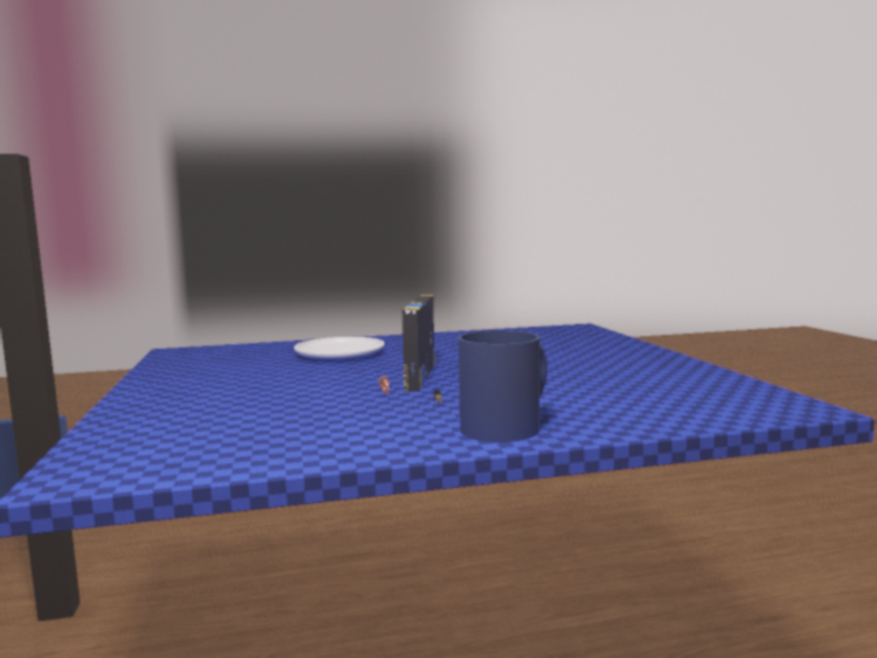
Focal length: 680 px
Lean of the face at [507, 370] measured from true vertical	0 deg
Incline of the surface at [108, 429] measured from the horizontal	0 deg
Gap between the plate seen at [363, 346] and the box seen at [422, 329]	10.0 cm
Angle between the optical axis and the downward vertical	81 deg
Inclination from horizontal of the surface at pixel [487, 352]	90 deg
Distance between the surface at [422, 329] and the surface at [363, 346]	31.5 cm
